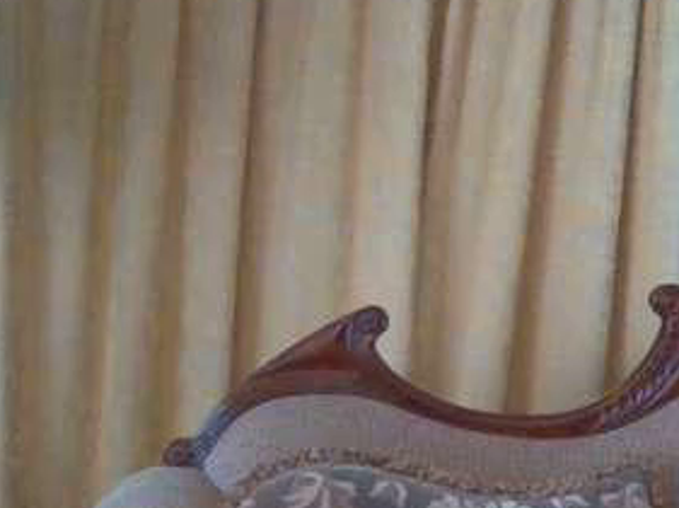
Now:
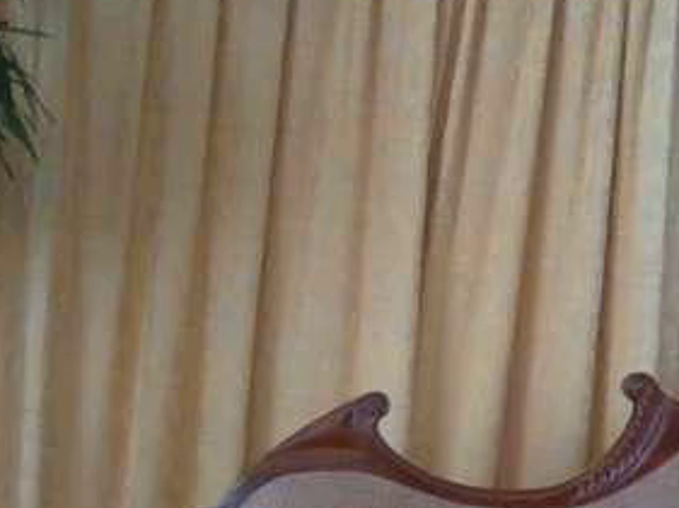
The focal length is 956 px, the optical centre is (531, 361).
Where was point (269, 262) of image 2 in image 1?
[252, 163]
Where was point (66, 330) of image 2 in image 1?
[29, 240]
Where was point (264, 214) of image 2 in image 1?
[246, 108]
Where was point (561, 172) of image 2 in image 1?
[577, 62]
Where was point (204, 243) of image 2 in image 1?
[179, 141]
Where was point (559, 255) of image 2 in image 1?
[575, 155]
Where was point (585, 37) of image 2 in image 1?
out of view
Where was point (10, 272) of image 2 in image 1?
out of view
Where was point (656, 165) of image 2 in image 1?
out of view
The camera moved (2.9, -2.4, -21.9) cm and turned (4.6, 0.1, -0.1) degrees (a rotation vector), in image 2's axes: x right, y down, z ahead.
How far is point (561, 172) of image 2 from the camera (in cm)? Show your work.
In image 1: (577, 62)
Lens distortion: small
With the camera's turn undone = (577, 62) rotated by (-4.6, -0.1, 0.1) degrees = (575, 144)
Shift in y = 144 − 172 = -28 px
Pixels from centre = 144 − 361 = -217 px
Depth = (focal length × move down − pixels from centre × move ahead) / shift = (956 × (-2.4) − (-217) × (-21.9)) / (-28) = (-2294.4 − 4752.3) / (-28) = -7046.7 / (-28) = 251.7 cm
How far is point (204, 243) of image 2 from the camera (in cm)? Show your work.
In image 1: (179, 141)
Lens distortion: small
With the camera's turn undone = (179, 141) rotated by (-4.6, -0.1, 0.1) degrees = (183, 220)
Shift in y = 220 − 243 = -23 px
Pixels from centre = 220 − 361 = -141 px
Depth = (focal length × move down − pixels from centre × move ahead) / shift = (956 × (-2.4) − (-141) × (-21.9)) / (-23) = (-2294.4 − 3087.9) / (-23) = -5382.3 / (-23) = 234.0 cm
